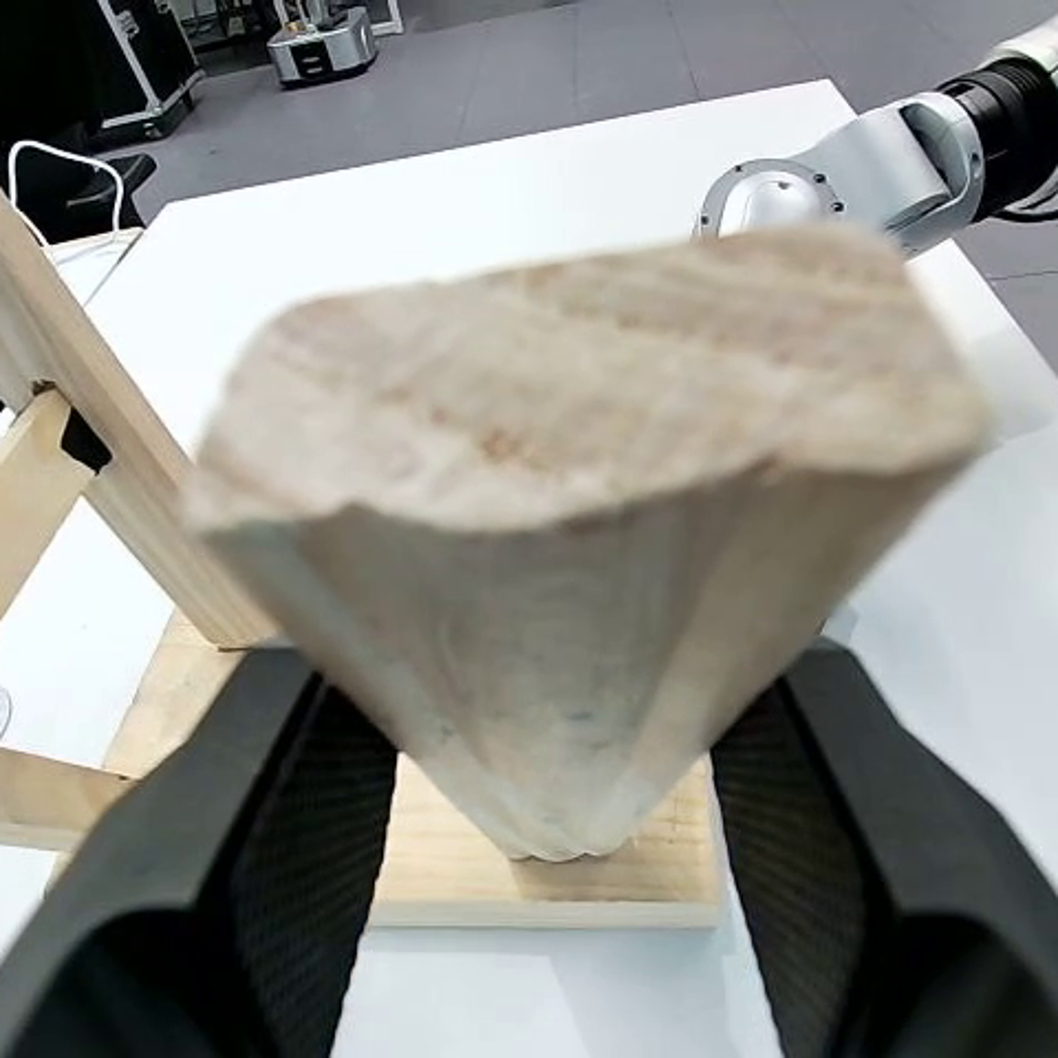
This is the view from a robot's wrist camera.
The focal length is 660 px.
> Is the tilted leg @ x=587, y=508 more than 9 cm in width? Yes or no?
no
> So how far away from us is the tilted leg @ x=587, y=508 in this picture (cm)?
4 cm
